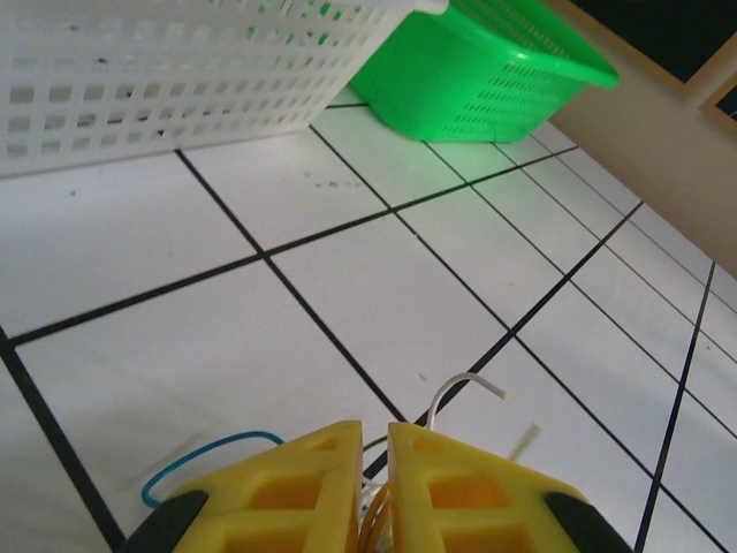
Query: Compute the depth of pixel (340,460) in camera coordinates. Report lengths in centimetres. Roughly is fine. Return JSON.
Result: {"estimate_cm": 7}
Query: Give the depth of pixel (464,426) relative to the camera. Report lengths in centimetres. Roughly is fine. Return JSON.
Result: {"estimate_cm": 20}
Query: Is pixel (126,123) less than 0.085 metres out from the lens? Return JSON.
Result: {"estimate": false}
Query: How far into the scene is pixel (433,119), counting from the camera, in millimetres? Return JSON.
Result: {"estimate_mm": 329}
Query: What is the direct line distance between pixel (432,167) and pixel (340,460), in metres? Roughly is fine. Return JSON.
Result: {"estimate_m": 0.29}
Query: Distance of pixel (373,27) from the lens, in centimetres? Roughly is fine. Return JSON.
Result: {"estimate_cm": 22}
